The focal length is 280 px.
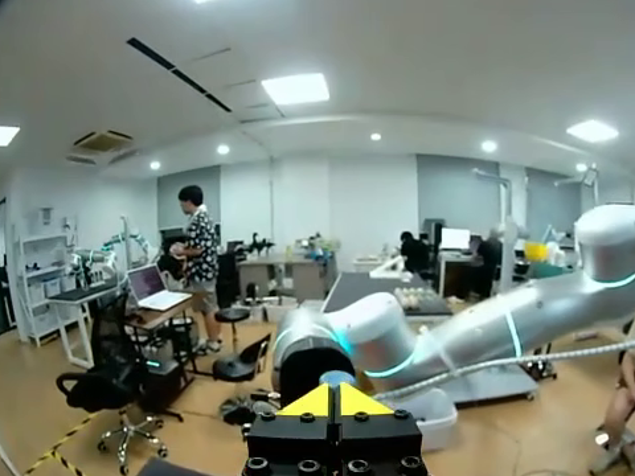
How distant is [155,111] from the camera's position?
2553mm

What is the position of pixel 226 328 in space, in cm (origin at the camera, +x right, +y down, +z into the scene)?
(-110.7, 106.2, 313.9)

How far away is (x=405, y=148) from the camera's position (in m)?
4.56

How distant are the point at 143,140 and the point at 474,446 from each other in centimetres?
483.0

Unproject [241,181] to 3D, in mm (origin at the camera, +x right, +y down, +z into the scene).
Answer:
(-1455, -1108, 5216)

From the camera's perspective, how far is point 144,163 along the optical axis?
4088 millimetres

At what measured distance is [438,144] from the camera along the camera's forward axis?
410.2 cm

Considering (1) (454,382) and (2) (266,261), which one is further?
(2) (266,261)

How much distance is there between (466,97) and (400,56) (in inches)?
41.88

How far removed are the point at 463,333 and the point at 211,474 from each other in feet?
4.86

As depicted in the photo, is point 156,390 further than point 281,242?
No

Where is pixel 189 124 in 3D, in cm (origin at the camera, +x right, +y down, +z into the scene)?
(-165.5, -152.7, 319.9)

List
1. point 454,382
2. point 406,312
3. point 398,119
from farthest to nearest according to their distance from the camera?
point 398,119 → point 454,382 → point 406,312

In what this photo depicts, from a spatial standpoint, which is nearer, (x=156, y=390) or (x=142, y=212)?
(x=156, y=390)

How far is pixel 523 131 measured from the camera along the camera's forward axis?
2.99 m

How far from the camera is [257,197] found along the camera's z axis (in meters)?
5.18

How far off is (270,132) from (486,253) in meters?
3.70

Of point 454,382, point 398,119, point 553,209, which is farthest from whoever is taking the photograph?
point 553,209

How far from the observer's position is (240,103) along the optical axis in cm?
285.3

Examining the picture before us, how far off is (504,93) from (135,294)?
3.70 meters

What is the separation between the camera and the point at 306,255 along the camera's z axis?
12.700 ft

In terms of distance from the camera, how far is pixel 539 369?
1648mm

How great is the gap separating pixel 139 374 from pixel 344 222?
4.19 m
